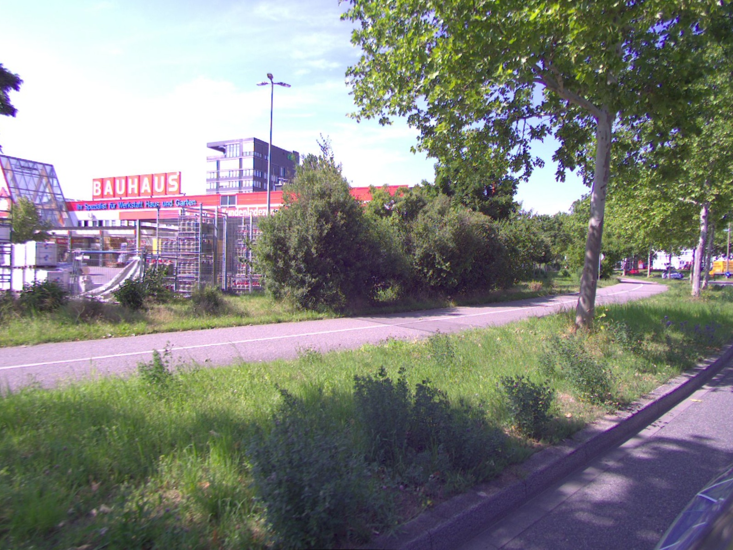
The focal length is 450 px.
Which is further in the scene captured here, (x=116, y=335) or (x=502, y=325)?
(x=502, y=325)

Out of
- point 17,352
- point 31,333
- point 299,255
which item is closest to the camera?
point 17,352

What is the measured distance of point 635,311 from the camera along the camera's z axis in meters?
12.7

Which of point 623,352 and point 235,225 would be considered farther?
point 235,225

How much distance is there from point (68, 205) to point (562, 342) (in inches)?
2982

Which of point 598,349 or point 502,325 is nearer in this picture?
point 598,349

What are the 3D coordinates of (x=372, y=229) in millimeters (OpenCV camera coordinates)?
(203, -1531, 16058)

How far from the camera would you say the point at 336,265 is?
12.6 meters

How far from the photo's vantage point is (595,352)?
7.57 meters

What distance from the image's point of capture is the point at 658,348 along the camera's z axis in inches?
314

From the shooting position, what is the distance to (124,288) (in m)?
14.3

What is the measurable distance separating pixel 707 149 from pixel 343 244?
16.0 metres

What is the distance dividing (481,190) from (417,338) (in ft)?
73.3

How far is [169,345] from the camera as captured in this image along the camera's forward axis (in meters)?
7.72

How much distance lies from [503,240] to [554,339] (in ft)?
41.4

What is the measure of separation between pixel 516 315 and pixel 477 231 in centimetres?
534

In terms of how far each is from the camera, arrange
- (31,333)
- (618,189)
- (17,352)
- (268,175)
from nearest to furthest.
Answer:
(17,352) → (31,333) → (618,189) → (268,175)

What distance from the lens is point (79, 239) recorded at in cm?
6297

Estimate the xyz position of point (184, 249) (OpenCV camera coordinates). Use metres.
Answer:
(-8.01, -1.11, 19.72)

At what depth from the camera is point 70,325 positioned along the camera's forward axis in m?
8.45

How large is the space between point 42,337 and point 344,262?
7866 millimetres

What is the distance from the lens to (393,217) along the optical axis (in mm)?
18060

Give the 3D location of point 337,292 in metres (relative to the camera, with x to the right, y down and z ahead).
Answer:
(-0.89, 0.52, 13.97)
